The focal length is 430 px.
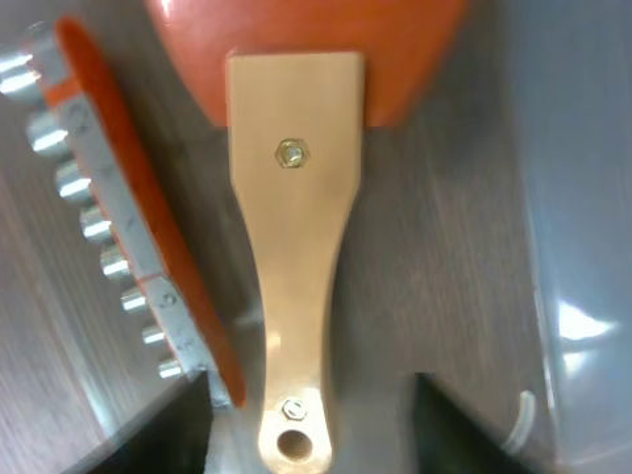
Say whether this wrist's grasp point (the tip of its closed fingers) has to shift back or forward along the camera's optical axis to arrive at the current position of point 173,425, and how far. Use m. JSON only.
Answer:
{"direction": "back", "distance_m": 0.024}

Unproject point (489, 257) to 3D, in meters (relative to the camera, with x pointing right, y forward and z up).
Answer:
(0.060, 0.150, -0.007)

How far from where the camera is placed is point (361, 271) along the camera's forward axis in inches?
5.84

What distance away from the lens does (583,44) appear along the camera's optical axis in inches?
5.38

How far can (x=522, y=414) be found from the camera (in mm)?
164

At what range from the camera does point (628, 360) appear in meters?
0.16

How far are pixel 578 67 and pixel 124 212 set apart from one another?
148mm

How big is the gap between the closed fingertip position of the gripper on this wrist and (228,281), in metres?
0.06

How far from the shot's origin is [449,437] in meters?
0.07

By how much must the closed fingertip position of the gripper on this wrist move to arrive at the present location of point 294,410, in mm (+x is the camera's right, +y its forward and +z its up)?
(-4, 32, -17)

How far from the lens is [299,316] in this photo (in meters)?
0.12

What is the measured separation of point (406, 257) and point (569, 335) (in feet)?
0.22

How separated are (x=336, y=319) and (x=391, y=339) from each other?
0.02 metres

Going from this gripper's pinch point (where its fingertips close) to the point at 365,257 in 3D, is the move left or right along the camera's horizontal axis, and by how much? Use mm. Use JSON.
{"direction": "right", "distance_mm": 19}

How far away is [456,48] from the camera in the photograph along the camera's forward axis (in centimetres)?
13.3

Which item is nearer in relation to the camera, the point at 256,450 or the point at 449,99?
the point at 449,99

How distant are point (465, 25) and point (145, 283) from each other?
124mm

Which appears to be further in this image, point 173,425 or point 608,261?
point 608,261

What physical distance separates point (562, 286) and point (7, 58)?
0.19 meters

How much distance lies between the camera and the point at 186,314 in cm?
12.5

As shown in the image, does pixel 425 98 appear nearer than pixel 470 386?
Yes

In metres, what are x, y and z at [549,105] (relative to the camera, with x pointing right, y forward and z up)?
(0.076, 0.139, 0.043)

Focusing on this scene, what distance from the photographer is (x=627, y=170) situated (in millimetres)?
146

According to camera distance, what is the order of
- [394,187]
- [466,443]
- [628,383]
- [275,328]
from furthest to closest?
[628,383]
[394,187]
[275,328]
[466,443]

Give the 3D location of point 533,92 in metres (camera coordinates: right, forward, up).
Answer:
(0.070, 0.138, 0.046)

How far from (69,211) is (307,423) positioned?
3.99 inches

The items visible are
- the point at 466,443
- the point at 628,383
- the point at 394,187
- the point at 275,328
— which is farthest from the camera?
the point at 628,383
